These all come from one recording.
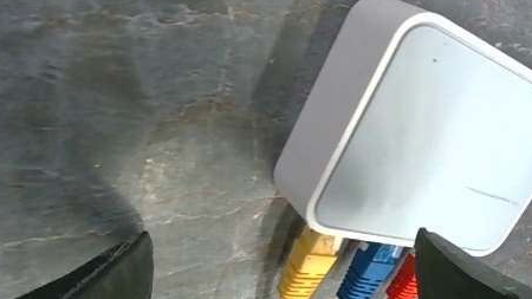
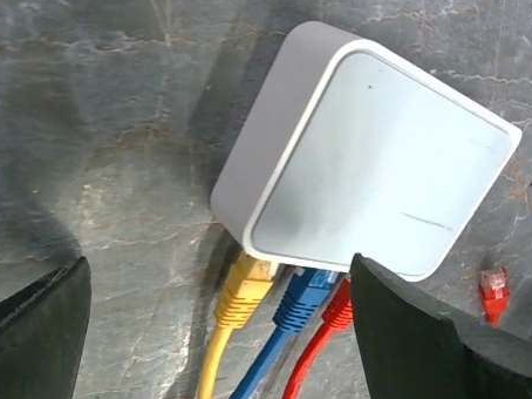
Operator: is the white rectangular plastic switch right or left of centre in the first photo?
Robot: right
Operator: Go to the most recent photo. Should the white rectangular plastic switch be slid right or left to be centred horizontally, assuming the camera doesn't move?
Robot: left
